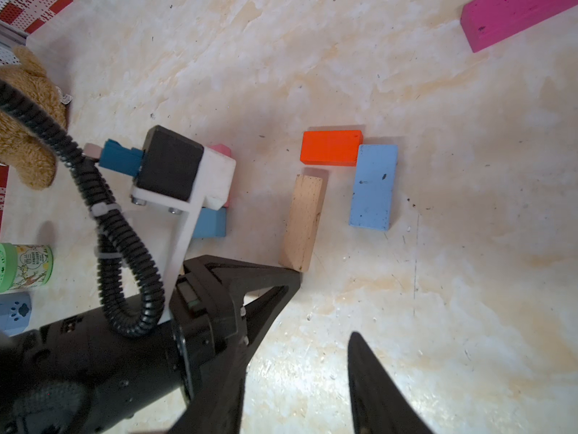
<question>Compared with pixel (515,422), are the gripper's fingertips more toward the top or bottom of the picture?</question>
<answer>top</answer>
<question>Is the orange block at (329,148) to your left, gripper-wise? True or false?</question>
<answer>false</answer>
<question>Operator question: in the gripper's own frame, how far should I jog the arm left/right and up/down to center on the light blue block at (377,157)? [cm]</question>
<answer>6.4 right, 4.0 up</answer>
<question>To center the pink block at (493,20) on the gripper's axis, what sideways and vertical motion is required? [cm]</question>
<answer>13.5 right, 12.3 up</answer>
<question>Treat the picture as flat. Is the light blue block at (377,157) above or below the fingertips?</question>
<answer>above</answer>
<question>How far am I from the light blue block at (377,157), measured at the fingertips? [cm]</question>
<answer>14.3</answer>
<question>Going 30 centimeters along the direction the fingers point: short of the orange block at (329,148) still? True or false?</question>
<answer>false</answer>
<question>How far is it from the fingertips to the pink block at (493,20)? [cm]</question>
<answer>23.0</answer>
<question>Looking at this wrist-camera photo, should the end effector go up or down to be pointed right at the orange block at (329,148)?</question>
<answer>up</answer>
